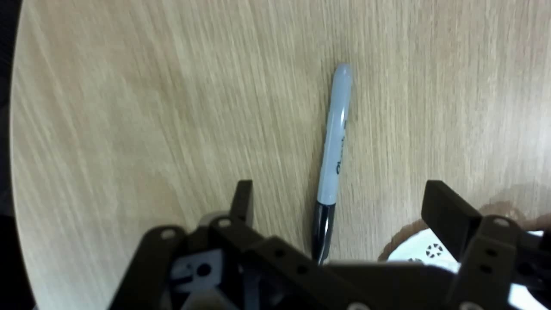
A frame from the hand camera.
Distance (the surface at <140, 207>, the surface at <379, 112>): 16.4 cm
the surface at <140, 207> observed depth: 20.7 cm
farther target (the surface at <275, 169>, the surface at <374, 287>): the surface at <275, 169>
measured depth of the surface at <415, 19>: 17.6 cm
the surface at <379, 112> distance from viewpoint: 19.2 cm
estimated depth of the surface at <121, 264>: 22.0 cm
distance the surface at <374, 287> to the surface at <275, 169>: 12.2 cm
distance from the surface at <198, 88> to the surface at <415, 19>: 12.8 cm
